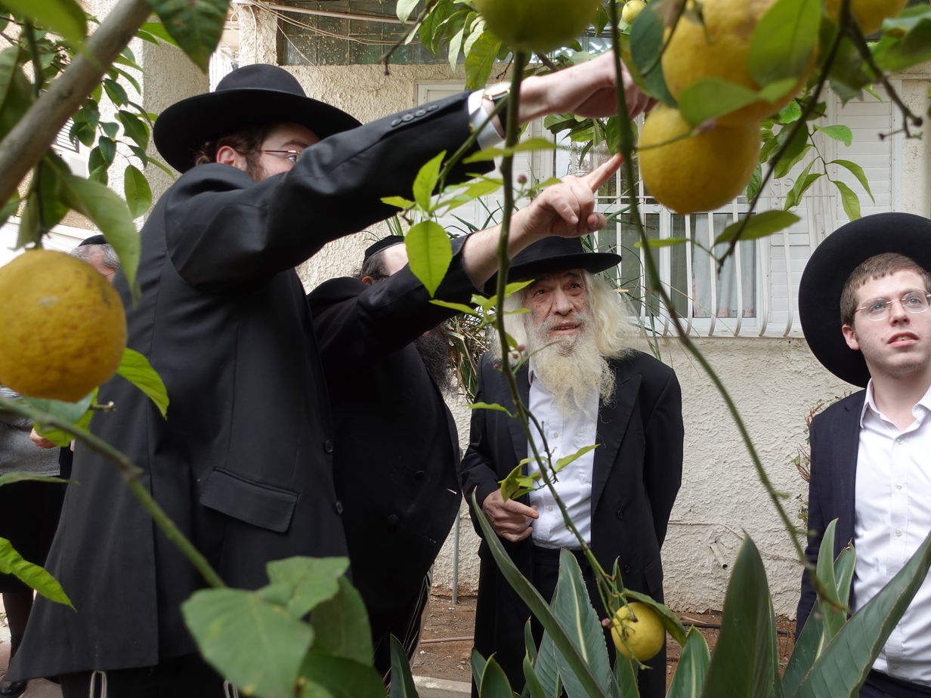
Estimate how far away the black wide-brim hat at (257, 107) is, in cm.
124.1
